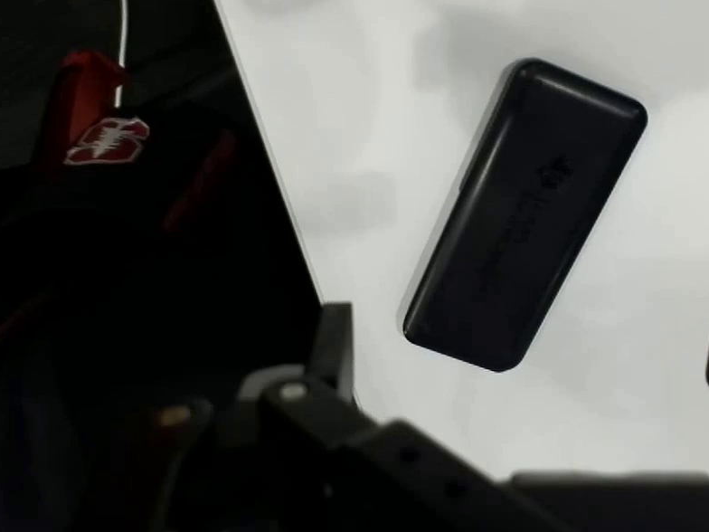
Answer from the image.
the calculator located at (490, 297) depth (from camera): 41.6cm
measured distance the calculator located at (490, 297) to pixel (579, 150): 10.6cm
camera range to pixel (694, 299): 42.4cm
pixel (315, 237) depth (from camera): 42.2cm
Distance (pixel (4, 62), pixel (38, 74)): 5.3cm
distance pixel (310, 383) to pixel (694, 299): 38.4cm
